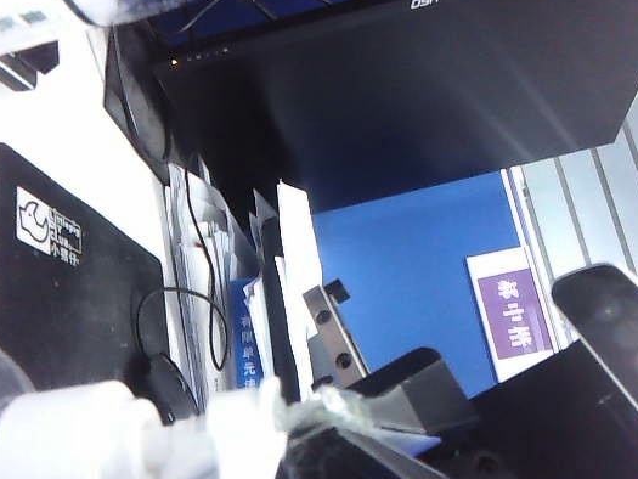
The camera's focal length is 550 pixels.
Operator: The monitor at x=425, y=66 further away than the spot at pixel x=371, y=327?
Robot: No.
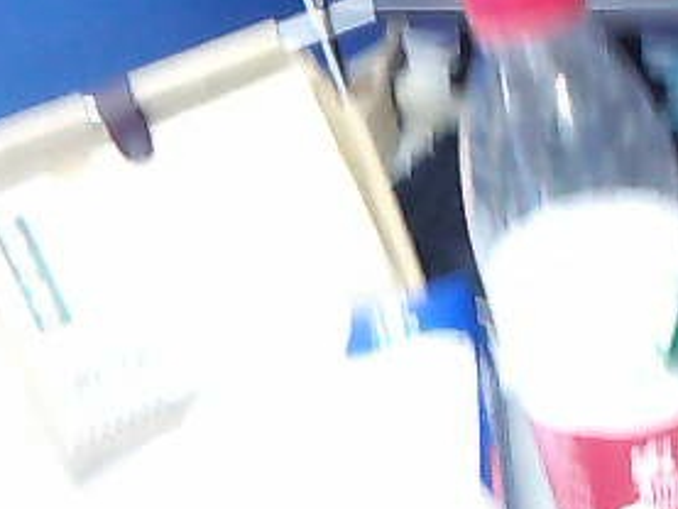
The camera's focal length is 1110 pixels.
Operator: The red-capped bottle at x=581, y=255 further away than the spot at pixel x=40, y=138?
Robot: No.
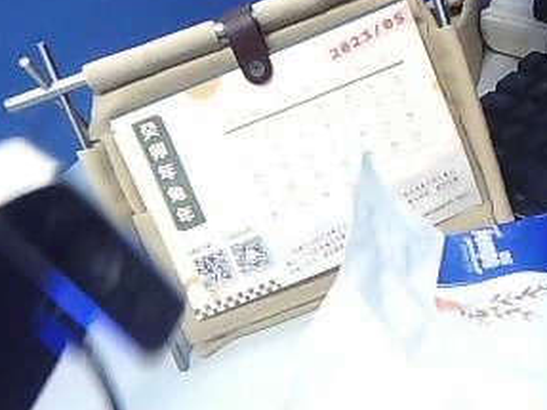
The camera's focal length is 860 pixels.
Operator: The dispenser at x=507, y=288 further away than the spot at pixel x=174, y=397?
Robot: No.
